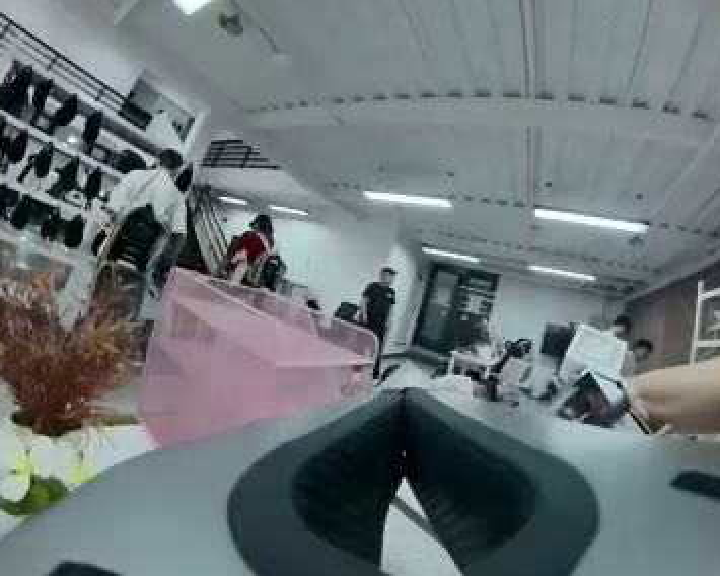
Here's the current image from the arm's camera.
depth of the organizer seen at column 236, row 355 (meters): 0.368
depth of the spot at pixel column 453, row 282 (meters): 5.384
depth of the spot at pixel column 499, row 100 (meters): 1.902
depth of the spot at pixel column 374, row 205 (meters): 4.968
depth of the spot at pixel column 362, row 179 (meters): 4.460
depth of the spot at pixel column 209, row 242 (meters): 6.382
